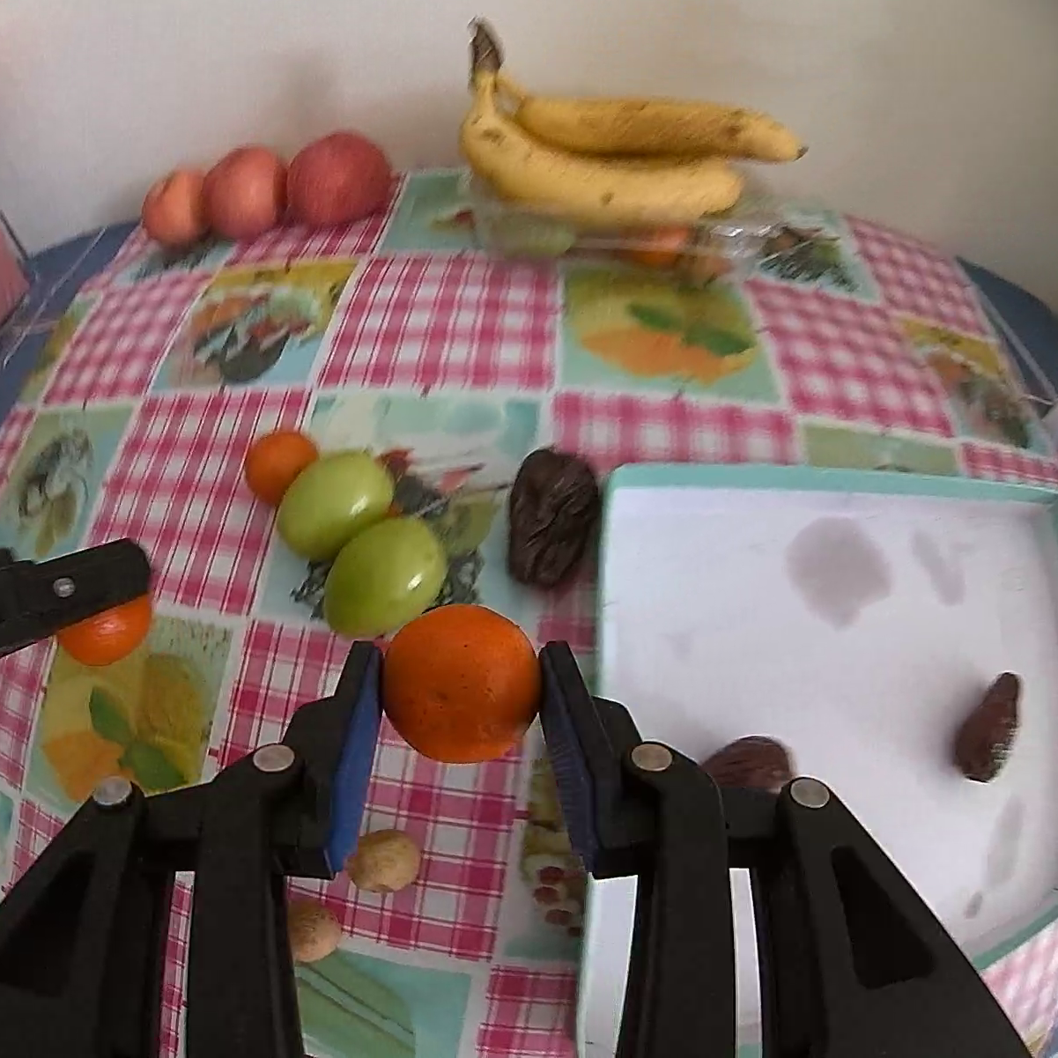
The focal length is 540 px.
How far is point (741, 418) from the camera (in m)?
0.230
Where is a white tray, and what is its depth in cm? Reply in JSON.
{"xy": [841, 614], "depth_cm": 18.5}
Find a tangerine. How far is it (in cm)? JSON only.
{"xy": [459, 669], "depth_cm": 10.3}
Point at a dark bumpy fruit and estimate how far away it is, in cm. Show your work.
Location: (557, 487)
Edge pixels: (534, 585), (567, 454)
Apparent size = √((567 - 534)² + (585 - 454)²) = 135 px
Physical size ≈ 5.2 cm
Depth = focal length · physical size / apparent size = 540 · 5.2 / 135 = 20.8 cm
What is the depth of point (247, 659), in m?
0.214
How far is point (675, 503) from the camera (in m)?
0.210
